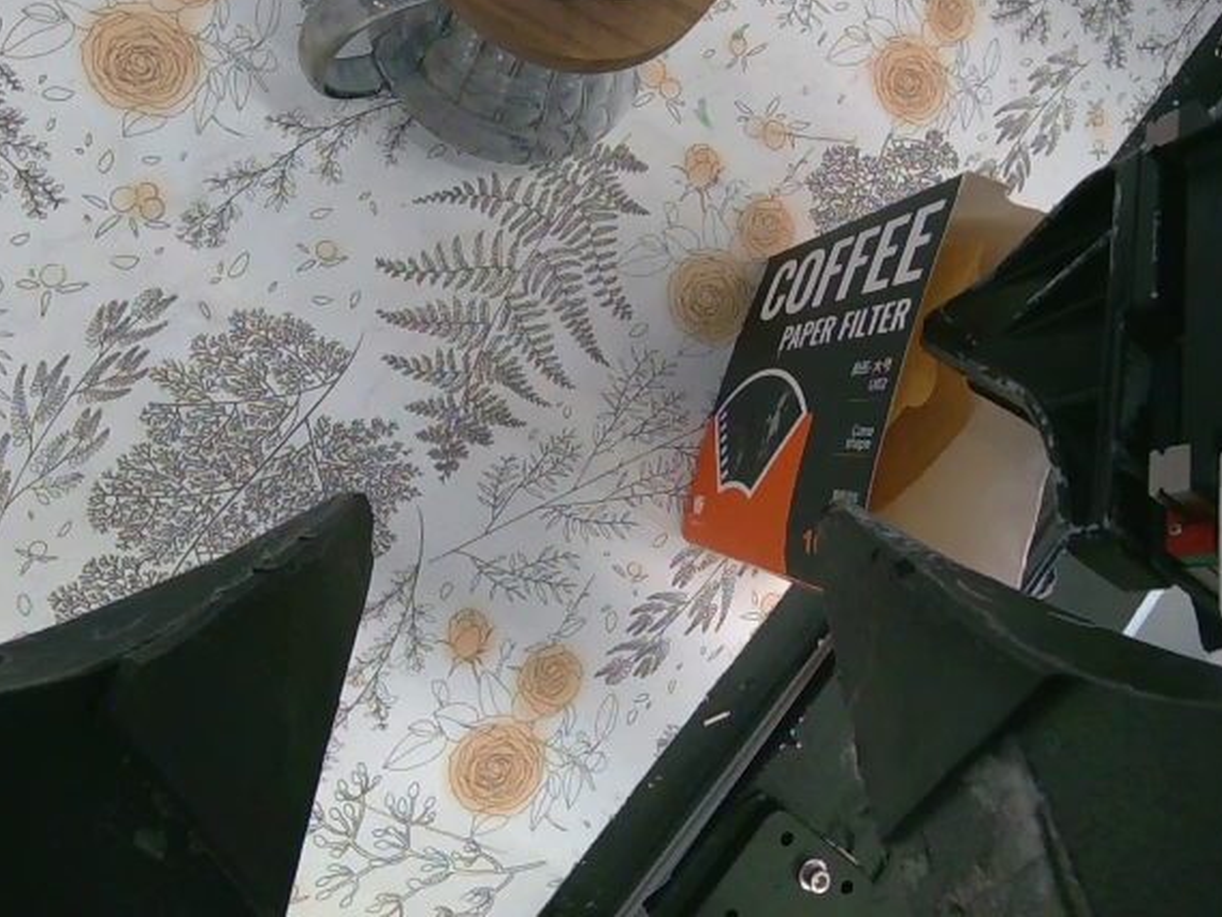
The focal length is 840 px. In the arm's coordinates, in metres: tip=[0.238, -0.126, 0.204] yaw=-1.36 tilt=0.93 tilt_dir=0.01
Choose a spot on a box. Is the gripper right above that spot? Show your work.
Box: pixel (838, 411)
Where the gripper would land: (464, 474)
Gap right in the picture ≈ 0.104 m
Gap up in the picture ≈ 0.025 m
Picture right, in the arm's axes = (cos(yaw), sin(yaw)) = (cos(-1.36), sin(-1.36)) = (0.209, -0.978)
Picture up, in the arm's axes = (-sin(yaw), cos(yaw)) = (0.978, 0.209)
Move = gap right × picture right + gap up × picture up = 0.104 × (0.209, -0.978) + 0.025 × (0.978, 0.209) = (0.046, -0.096) m
Goal = tip + move = (0.238, -0.126) + (0.046, -0.096) = (0.284, -0.222) m
Distance to move = √(0.046² + (-0.096)²) = 0.106 m
Lined up (within 0.02 m)? 0.106 ≥ 0.02, so no
